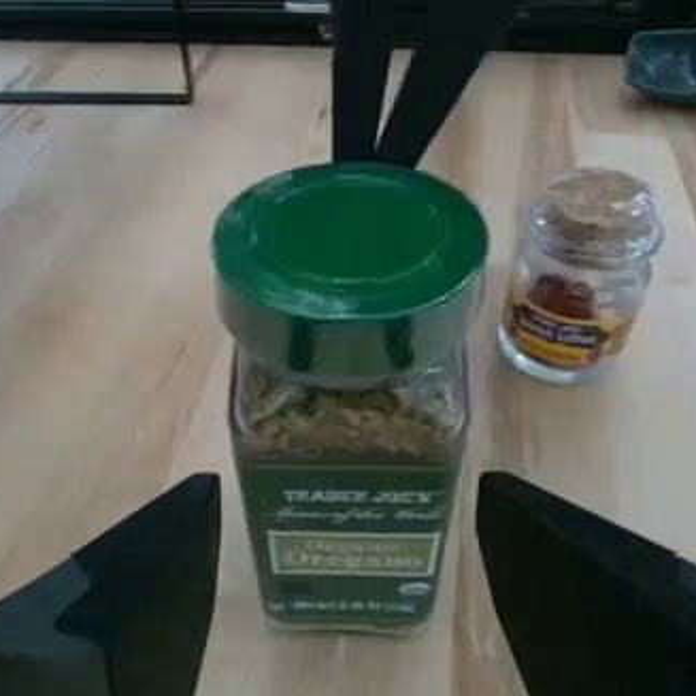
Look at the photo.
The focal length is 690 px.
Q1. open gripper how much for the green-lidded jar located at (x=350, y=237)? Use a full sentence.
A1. To fit around the green-lidded jar located at (x=350, y=237), the fingers should spread 4.0cm.

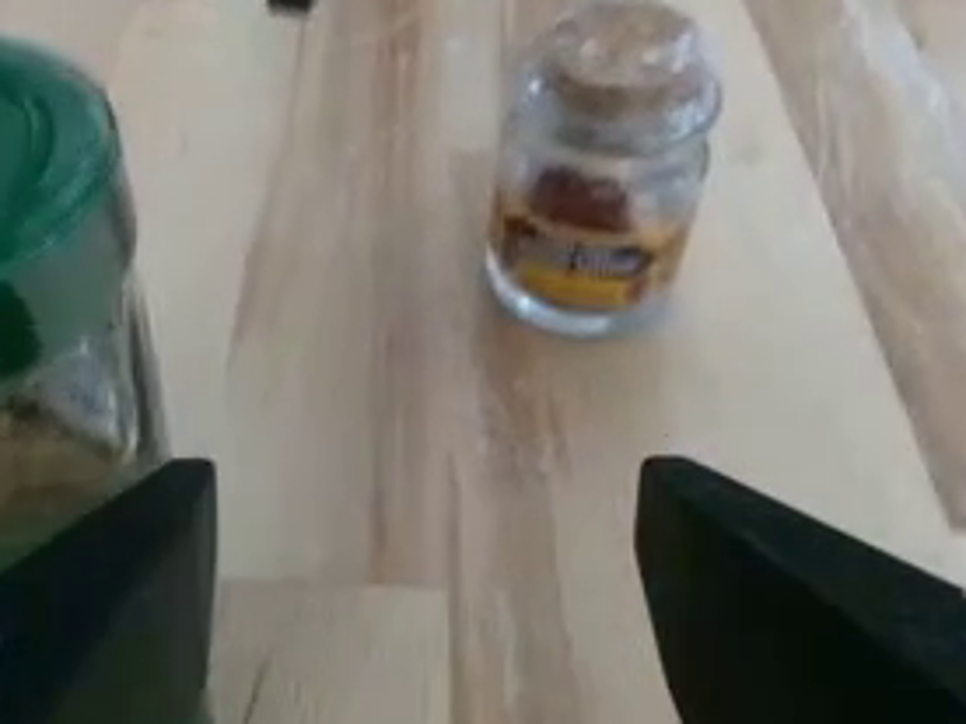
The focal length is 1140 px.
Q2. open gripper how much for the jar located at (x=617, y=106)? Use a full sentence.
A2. To fit around the jar located at (x=617, y=106), the fingers should spread 4.0cm.

